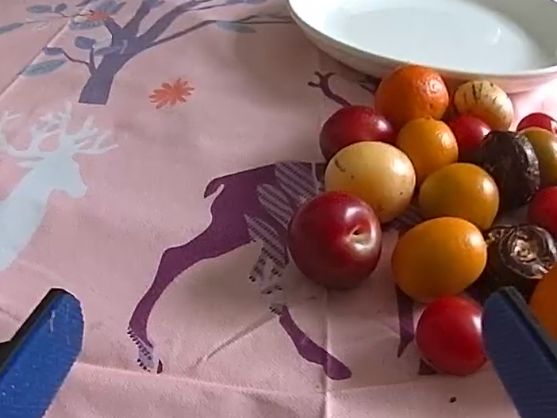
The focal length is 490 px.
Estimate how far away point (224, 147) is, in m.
0.295
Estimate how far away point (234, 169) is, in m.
0.279
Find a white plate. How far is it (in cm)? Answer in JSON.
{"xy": [382, 13], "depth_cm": 43.2}
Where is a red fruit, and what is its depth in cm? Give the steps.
Location: (334, 232)
Edges: (334, 191), (334, 289)
Span in the image = 289 − 191 = 98 px
Real span ≈ 4.1 cm
Distance from the camera = focal length × real span / span in the image = 490 × 4.1 / 98 = 20.5 cm
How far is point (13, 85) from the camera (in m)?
0.368
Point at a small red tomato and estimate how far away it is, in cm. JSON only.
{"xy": [448, 328], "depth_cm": 16.7}
